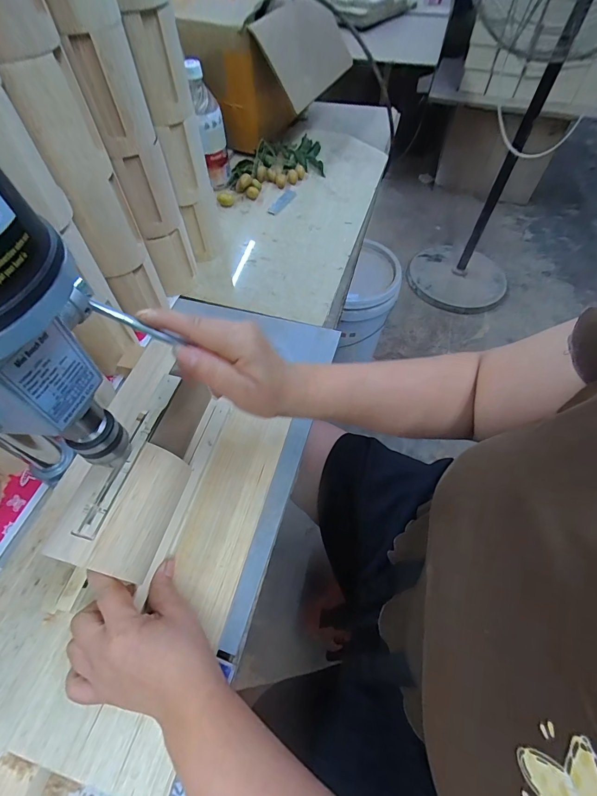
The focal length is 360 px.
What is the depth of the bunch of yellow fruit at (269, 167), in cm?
70.5
